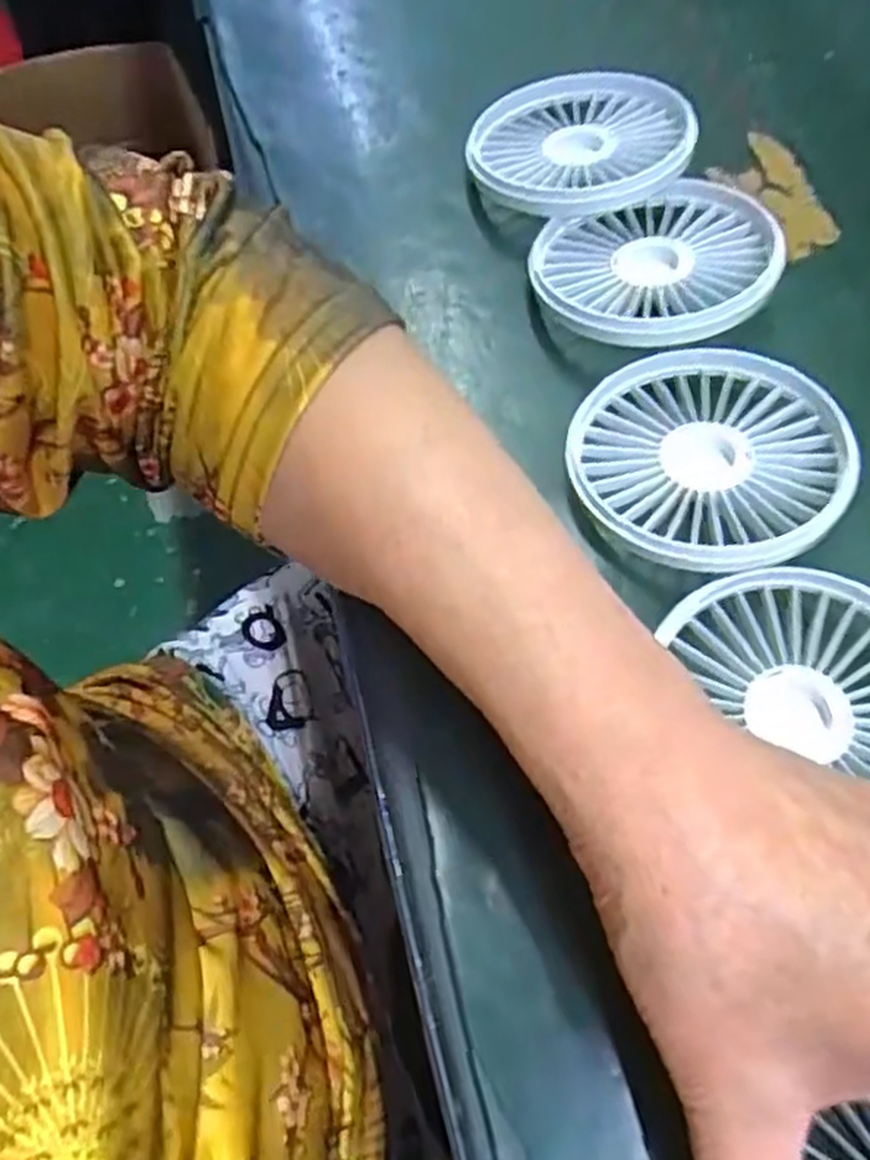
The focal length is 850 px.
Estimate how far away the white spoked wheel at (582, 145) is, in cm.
35.3
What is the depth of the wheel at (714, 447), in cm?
28.2
